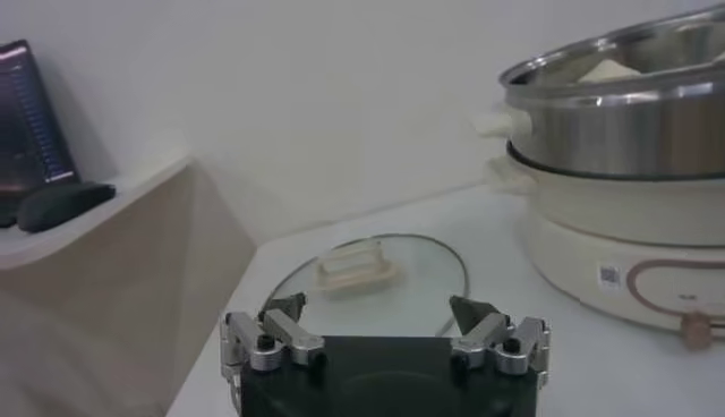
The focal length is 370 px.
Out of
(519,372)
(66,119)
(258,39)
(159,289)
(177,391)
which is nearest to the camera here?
(519,372)

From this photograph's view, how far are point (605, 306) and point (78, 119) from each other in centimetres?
83.2

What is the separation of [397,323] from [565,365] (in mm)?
171

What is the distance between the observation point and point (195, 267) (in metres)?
0.773

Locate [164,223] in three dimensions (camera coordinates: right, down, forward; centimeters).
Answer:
(-39.3, 2.5, 73.0)

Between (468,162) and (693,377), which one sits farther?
(468,162)

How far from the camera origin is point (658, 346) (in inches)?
11.99

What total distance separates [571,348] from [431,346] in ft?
0.778

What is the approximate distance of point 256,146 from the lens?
0.668 meters

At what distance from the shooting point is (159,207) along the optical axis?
71.4cm

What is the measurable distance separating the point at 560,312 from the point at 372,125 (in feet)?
1.360

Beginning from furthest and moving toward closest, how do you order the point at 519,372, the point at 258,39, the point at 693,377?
the point at 258,39 > the point at 693,377 > the point at 519,372

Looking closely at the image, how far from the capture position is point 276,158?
0.675 metres

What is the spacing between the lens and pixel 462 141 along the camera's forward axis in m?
0.651

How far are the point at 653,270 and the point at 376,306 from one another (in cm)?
27.9

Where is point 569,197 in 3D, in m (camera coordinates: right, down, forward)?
(0.173, -0.011, 0.314)

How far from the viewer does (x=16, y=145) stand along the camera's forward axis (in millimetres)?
630

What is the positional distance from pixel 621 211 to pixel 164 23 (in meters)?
0.670

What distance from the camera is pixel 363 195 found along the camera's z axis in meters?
0.700

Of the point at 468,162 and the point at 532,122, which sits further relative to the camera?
the point at 468,162

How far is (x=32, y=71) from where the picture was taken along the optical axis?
60.7 cm

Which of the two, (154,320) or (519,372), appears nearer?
(519,372)

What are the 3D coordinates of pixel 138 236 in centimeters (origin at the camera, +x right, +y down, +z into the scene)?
(-45.3, 5.1, 74.2)
